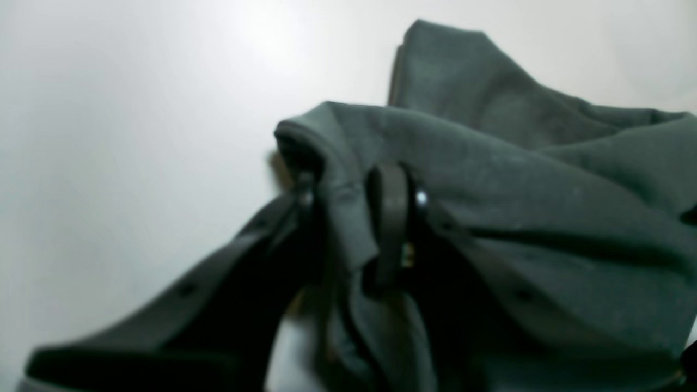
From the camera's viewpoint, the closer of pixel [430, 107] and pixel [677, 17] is pixel [430, 107].
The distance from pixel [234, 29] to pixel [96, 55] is 4.8 cm.
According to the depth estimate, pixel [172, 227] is 10.9 cm from the camera.
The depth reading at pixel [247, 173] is 12.0 cm.
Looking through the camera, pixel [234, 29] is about 11.8 cm away.
